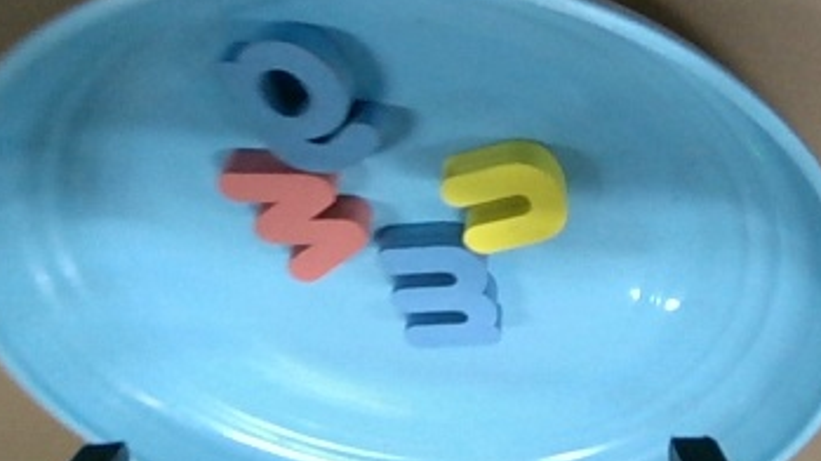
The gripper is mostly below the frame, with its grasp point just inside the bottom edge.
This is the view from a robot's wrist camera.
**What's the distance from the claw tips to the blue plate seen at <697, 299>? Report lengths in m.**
0.080 m.

